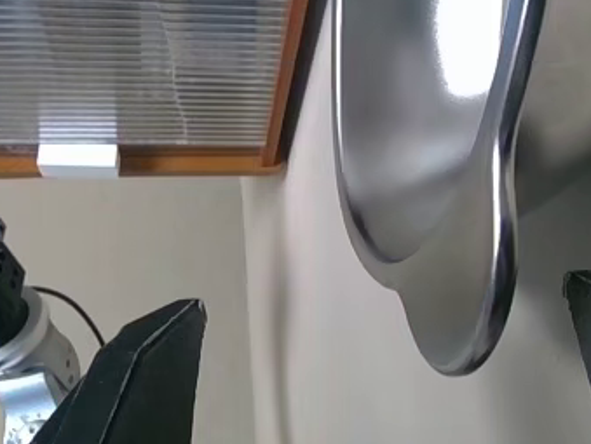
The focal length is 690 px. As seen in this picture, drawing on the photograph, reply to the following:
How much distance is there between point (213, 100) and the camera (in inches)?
18.92

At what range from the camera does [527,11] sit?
7.8 cm

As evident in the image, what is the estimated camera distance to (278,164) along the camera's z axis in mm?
564

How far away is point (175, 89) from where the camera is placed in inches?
18.33

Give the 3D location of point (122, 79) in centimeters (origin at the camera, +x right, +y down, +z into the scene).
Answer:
(-11.3, -9.3, 45.0)

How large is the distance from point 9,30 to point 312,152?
0.197 meters

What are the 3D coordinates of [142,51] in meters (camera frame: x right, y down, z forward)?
(-0.095, -0.106, 0.428)

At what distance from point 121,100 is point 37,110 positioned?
0.059 metres

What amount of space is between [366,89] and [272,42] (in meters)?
0.239

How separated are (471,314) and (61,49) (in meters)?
0.384

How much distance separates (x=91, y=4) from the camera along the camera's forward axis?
39.2 cm

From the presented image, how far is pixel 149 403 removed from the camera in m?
0.081

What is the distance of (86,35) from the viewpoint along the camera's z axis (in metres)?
0.411

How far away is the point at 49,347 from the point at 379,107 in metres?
0.354

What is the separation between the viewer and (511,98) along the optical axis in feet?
0.265

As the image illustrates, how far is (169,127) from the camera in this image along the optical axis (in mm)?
507

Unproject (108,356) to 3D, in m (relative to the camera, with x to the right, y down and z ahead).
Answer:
(-0.023, 0.017, 0.084)
